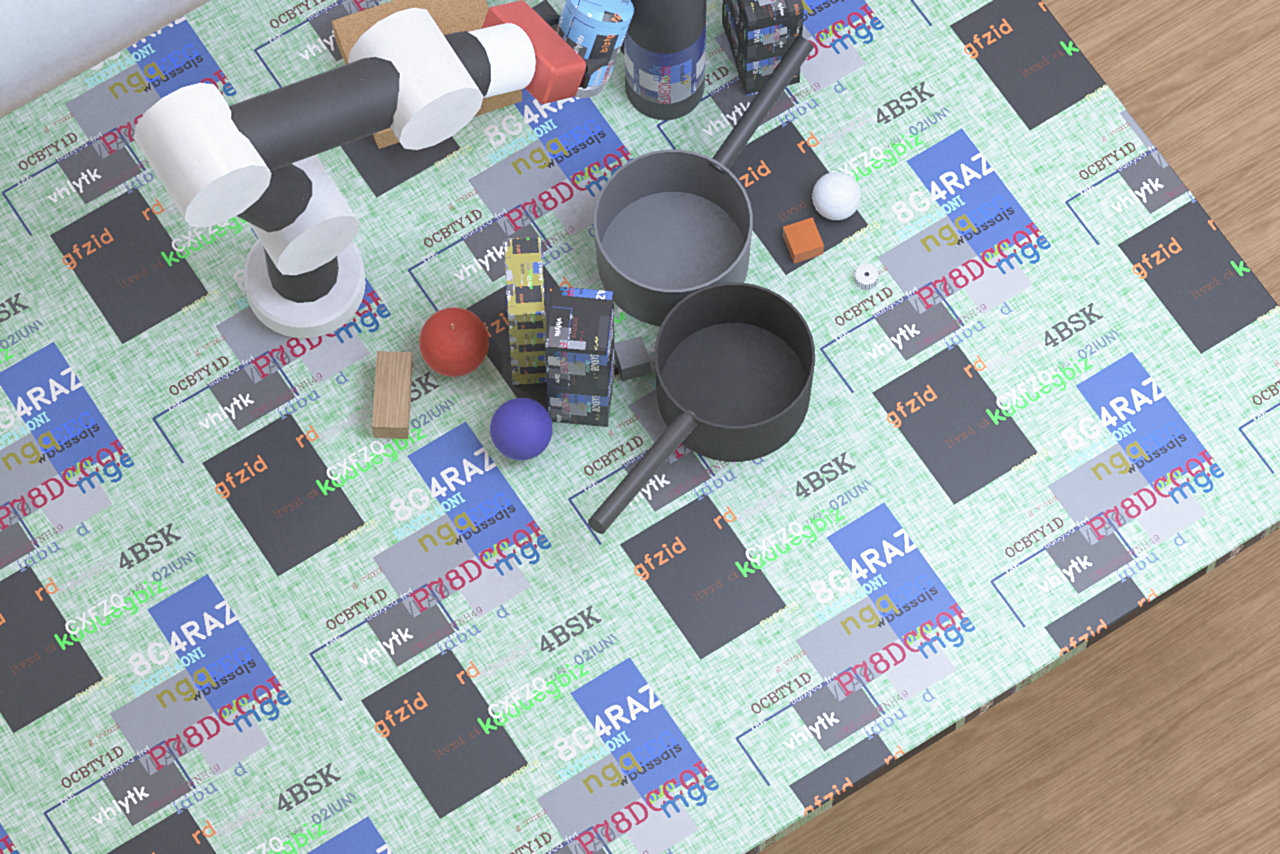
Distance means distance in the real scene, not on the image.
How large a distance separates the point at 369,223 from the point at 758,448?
506 millimetres

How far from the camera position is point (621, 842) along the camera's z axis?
197.85 inches

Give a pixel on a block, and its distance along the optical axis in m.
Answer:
(392,395), 5.196 m

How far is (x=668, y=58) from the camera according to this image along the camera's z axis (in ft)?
17.155

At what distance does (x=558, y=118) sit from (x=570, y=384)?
38.2 cm

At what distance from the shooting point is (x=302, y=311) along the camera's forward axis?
5.231m

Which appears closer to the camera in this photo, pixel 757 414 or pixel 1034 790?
pixel 757 414

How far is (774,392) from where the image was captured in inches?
205.69

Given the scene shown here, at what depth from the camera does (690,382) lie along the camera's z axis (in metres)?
5.230

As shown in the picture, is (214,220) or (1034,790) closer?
(214,220)

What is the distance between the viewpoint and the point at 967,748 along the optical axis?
5936 mm

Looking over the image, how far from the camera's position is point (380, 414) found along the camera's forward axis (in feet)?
17.018

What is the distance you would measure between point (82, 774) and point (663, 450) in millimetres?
690

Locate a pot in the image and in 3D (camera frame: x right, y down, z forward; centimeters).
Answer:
(682,215), at (4.6, -23.0, 531.0)

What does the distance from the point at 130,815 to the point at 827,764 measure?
723mm

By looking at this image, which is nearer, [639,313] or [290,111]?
[290,111]

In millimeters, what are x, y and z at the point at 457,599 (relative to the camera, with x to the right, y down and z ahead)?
(-192, 181, 5134)

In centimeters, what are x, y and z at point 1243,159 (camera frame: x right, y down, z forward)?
(77.4, -34.3, 625.7)

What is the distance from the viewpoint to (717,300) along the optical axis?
520.5 cm
